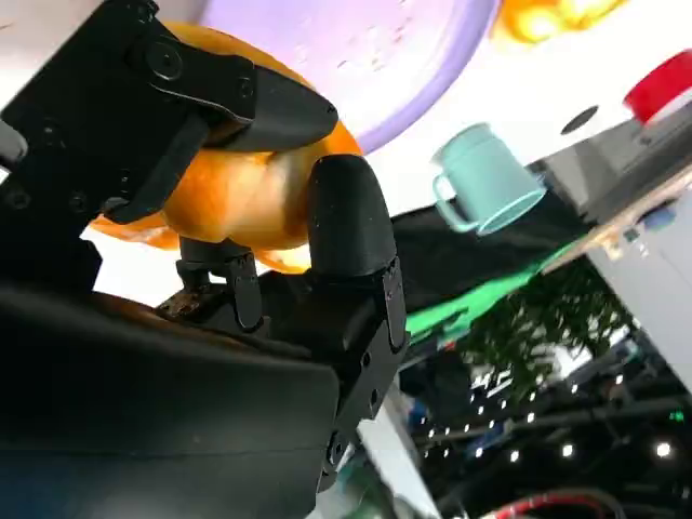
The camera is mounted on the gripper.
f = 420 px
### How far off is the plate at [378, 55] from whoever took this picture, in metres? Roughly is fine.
0.26

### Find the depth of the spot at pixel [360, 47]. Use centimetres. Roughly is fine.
25

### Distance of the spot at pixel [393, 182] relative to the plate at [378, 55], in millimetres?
196

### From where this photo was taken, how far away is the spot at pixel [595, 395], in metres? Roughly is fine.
2.59

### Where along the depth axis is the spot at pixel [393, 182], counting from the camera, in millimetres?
449

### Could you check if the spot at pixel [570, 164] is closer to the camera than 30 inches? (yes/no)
No

